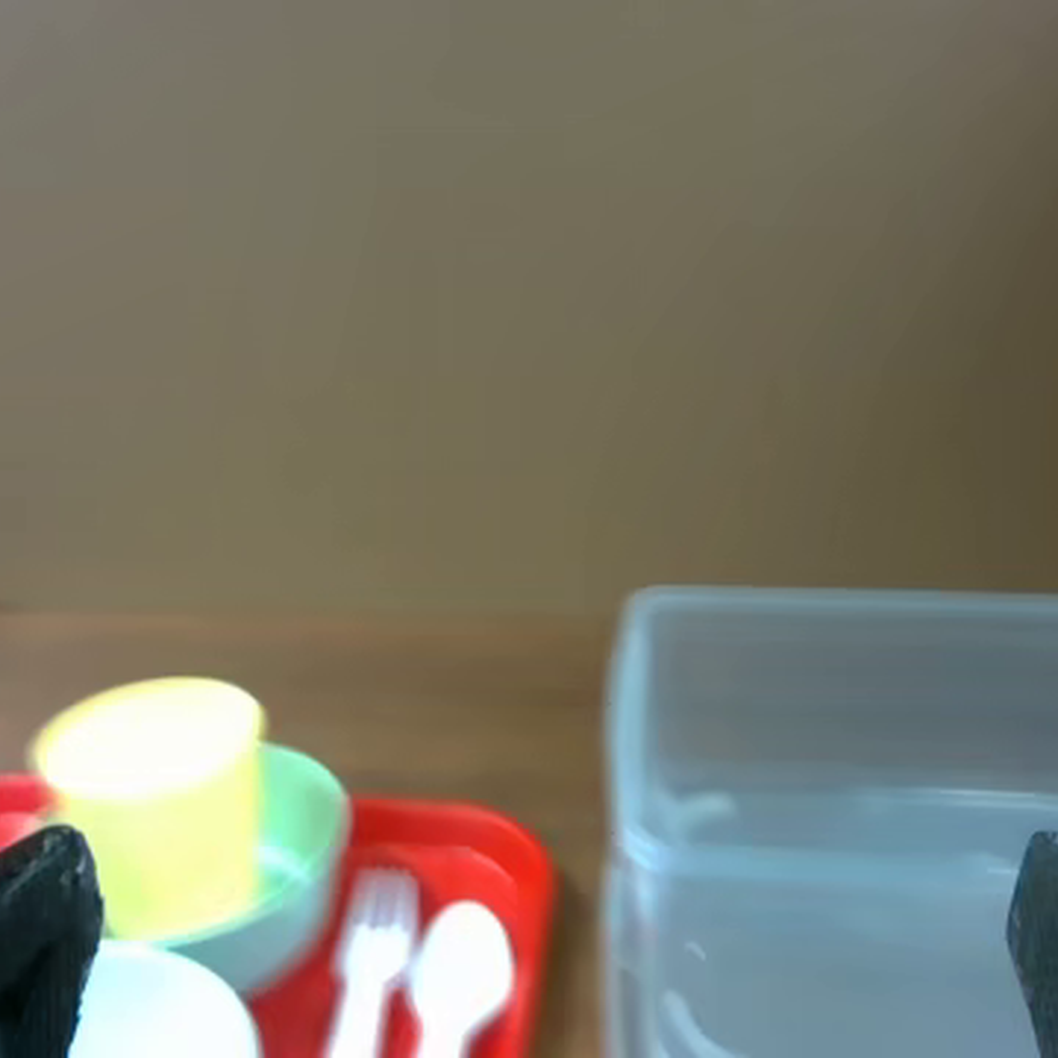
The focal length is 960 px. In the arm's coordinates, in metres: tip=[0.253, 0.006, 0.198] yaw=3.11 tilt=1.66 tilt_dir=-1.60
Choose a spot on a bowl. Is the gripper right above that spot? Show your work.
Bowl: at (260, 941)
Where the gripper would land: below the image
Gap right in the image ≈ -0.106 m
Gap up in the image ≈ 0.187 m
Image right, in the arm's axes = (cos(yaw), sin(yaw)) = (cos(3.11), sin(3.11)) = (-1.000, 0.032)
Image up, in the arm's axes = (-sin(yaw), cos(yaw)) = (-0.032, -1.000)
Move = gap right × image right + gap up × image up = -0.106 × (-1.000, 0.032) + 0.187 × (-0.032, -1.000) = (0.100, -0.190) m
Target = tip + move = (0.253, 0.006) + (0.100, -0.190) = (0.353, -0.184) m
Distance to move = √(0.100² + (-0.190)²) = 0.215 m
Lined up (within 0.02 m)? 0.215 ≥ 0.02, so no
